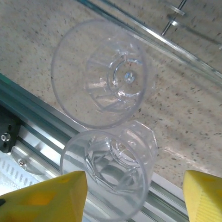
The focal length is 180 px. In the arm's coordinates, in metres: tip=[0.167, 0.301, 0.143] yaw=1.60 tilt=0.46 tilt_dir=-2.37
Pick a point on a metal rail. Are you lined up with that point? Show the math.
Metal rail: at (27, 136)
Where the gripper would land: (169, 128)
Error right in the image ≈ -0.230 m
Error up in the image ≈ -0.027 m
Image right, in the arm's axes = (cos(yaw), sin(yaw)) = (cos(1.60), sin(1.60)) = (-0.029, 1.000)
Image up, in the arm's axes = (-sin(yaw), cos(yaw)) = (-1.000, -0.029)
Move = error right * image right + error up * image up = -0.230 * (-0.029, 1.000) + (-0.027) * (-1.000, -0.029) = (0.034, -0.229) m
Target = tip + move = (0.167, 0.301) + (0.034, -0.229) = (0.201, 0.072) m
Length of the move = sqrt(0.034^2 + (-0.229)^2) = 0.232 m
Lined up (within 0.02 m)? 0.232 >= 0.02, so no
